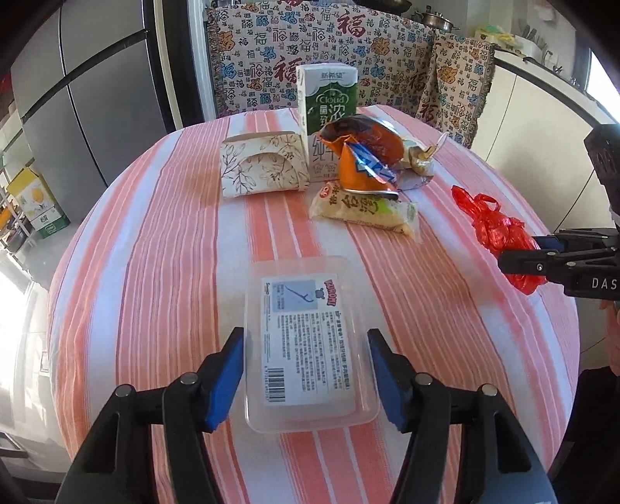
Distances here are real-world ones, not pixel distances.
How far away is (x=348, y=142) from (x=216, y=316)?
159 millimetres

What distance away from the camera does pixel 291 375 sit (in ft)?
0.328

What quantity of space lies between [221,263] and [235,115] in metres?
0.338

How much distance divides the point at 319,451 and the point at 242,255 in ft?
0.494

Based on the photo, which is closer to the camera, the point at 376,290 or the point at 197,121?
the point at 376,290

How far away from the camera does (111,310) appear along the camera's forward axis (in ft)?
0.485

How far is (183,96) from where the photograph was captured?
23.83 inches

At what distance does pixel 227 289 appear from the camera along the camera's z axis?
0.547ft

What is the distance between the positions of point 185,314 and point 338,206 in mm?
146

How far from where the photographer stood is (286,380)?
0.098 meters

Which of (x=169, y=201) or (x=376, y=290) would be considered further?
(x=169, y=201)

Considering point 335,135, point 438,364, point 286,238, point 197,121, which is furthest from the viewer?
point 197,121

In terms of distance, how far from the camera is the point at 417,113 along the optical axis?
0.840 meters

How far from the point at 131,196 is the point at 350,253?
0.270 metres

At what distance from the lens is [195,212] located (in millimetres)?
213

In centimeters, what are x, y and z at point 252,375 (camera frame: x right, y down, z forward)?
(-2.5, 4.9, 10.0)

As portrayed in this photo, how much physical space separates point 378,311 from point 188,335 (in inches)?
5.25

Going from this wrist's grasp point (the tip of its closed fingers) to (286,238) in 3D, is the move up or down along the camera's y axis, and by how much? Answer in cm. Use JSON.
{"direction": "up", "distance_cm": 5.9}

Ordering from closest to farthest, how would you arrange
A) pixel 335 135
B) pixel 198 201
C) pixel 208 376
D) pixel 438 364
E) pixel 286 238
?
pixel 208 376, pixel 438 364, pixel 335 135, pixel 286 238, pixel 198 201

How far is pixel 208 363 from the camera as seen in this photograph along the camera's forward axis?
0.275 ft

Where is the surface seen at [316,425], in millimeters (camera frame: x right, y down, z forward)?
(5, 70, 90)

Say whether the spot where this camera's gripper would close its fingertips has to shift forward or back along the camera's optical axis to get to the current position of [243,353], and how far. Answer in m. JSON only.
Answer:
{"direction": "back", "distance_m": 0.025}

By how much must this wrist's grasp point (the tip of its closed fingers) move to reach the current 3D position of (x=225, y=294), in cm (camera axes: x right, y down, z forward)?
(-5.8, -1.6, 3.4)

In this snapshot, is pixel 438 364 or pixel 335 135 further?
pixel 335 135

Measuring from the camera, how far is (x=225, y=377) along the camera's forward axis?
0.267 ft

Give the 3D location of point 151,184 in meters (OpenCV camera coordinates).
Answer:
(-0.195, -0.107, 0.242)

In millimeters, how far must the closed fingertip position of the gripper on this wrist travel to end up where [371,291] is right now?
65
